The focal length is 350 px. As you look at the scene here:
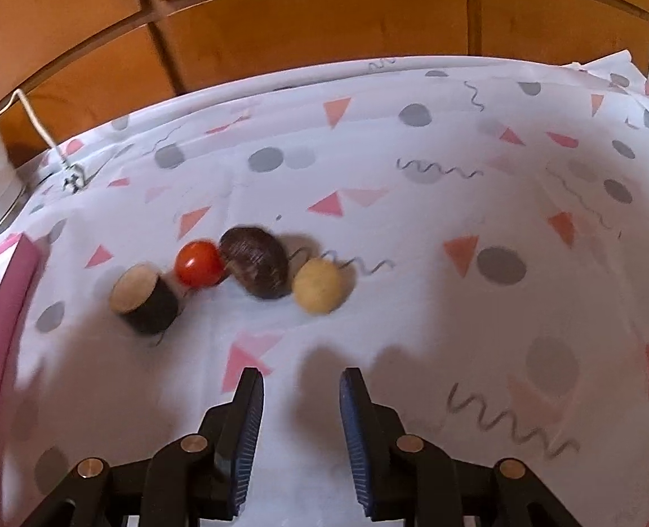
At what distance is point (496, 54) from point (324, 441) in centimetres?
48.0

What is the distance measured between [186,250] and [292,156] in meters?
0.134

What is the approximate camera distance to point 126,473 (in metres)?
0.061

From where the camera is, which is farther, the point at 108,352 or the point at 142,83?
the point at 142,83

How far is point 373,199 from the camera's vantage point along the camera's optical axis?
0.767ft

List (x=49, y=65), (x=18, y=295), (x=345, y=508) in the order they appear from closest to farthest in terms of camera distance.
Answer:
(x=345, y=508) → (x=18, y=295) → (x=49, y=65)

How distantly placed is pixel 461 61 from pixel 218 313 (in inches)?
16.18

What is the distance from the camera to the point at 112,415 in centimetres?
14.4

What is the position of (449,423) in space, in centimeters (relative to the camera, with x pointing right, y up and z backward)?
(5.4, -6.6, -12.9)

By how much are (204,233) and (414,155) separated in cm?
17.1

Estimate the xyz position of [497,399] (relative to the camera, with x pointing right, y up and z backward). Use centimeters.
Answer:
(7.8, -5.8, -13.1)

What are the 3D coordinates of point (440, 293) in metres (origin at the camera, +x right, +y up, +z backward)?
(0.061, -0.015, -0.174)

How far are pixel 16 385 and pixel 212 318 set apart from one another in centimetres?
16.1

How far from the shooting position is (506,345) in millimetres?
147

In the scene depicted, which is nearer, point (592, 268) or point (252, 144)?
point (592, 268)

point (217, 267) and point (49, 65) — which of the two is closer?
point (217, 267)

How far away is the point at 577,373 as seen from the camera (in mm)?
129

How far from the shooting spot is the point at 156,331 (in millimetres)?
179

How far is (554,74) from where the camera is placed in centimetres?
32.5

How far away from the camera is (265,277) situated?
16.9 cm

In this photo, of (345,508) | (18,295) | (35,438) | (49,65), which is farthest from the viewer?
(49,65)

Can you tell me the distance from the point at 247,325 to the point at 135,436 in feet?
0.275

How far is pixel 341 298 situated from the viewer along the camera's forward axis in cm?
18.1
